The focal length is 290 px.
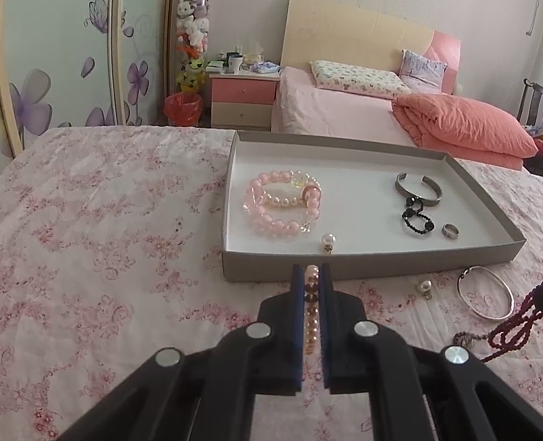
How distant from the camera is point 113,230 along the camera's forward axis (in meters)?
0.26

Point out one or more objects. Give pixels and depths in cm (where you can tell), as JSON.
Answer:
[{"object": "pink pearl bracelet", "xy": [312, 310]}, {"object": "silver cuff", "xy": [420, 189], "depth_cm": 35.8}, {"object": "silver ring", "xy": [451, 230]}, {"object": "orange quilt", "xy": [465, 124], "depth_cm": 103.6}, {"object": "pearl earring", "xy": [328, 243], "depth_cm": 26.0}]

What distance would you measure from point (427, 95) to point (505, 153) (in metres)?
0.51

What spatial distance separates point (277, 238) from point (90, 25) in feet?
4.35

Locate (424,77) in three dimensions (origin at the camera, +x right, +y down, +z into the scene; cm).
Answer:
(115.1, -109.6, 183.5)

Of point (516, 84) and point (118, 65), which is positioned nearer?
point (118, 65)

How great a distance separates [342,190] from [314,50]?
6.446 feet

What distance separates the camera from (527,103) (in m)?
1.71

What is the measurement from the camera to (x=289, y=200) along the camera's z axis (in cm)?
30.4

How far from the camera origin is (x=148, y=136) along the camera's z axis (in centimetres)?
41.1

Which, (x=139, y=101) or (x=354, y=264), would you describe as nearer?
(x=354, y=264)

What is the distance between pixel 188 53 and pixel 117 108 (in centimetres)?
75.1

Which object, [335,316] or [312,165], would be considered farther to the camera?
[312,165]

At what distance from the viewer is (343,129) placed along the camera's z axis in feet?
4.08

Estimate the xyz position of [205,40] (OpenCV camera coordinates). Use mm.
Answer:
(-505, -1251, 1757)

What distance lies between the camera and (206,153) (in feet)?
1.25

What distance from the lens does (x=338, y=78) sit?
5.328 ft

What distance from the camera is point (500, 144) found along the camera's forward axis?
1.04m
